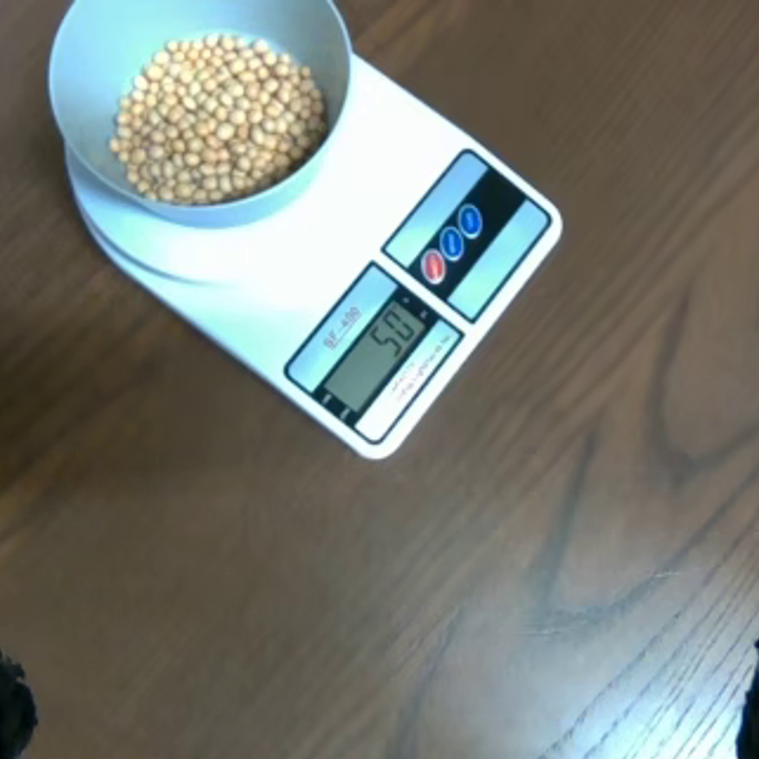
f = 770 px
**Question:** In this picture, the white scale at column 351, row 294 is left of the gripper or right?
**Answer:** left

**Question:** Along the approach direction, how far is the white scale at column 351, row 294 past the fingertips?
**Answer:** 10.8 in

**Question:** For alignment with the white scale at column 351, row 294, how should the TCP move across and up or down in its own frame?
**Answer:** 0.7 in left, then 1.2 in down

